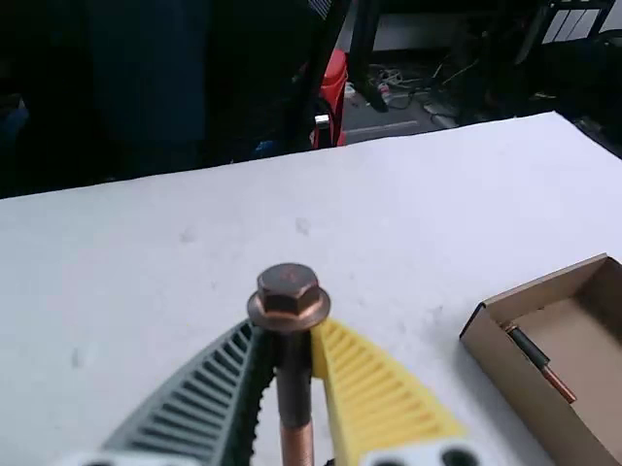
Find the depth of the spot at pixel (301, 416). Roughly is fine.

~5 inches

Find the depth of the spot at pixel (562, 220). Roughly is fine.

~22 inches

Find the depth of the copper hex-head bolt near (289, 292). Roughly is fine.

~4 inches

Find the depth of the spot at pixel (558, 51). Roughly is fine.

~73 inches

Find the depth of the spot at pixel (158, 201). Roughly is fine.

~21 inches

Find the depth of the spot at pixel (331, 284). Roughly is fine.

~18 inches

